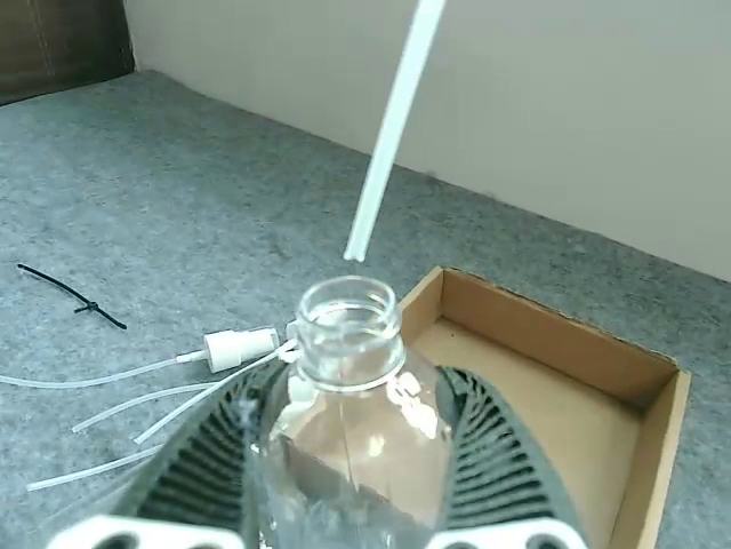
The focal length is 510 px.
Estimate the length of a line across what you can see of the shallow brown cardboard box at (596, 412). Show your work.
Actual size ≈ 15.7 cm
Opposite edges: (471, 274), (667, 490)
Size in pixels = √((667 − 471)² + (490 − 274)²) = 292 px
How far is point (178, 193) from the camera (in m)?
0.466
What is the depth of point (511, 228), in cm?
45.9
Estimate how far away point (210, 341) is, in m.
0.299
